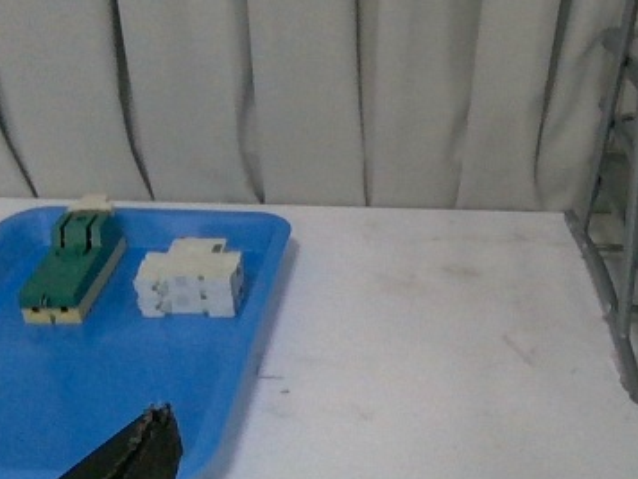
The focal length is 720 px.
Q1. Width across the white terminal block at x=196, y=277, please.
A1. 8.0 cm.

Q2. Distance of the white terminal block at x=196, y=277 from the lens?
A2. 55.2 cm.

